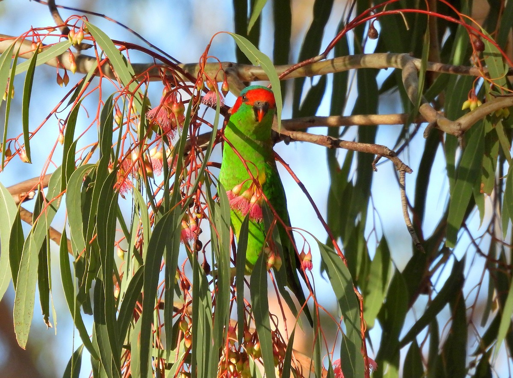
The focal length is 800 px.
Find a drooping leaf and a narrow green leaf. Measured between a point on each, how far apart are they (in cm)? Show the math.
Drooping leaf: at (33, 262), depth ≈ 64.7 cm
Narrow green leaf: at (221, 278), depth ≈ 61.0 cm
Offset across the image ≈ 15.4 cm
Depth offset = 64.7 - 61.0 = 3.7 cm
Straight-line distance = sqrt(offset across the image^2 + depth offset^2) = sqrt(15.4^2 + 3.7^2) = 15.8 cm
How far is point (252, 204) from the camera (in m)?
0.693
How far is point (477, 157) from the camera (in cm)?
82.9
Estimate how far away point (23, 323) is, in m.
0.640
